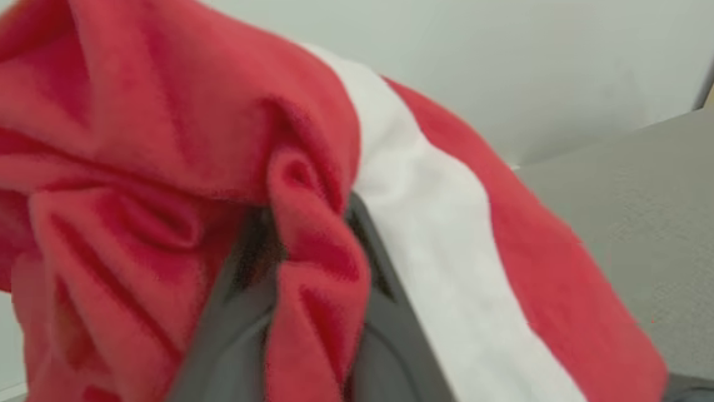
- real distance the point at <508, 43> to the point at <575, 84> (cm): 27.4
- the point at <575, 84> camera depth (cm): 123.2
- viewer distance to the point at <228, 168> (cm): 9.1
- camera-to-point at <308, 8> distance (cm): 72.5
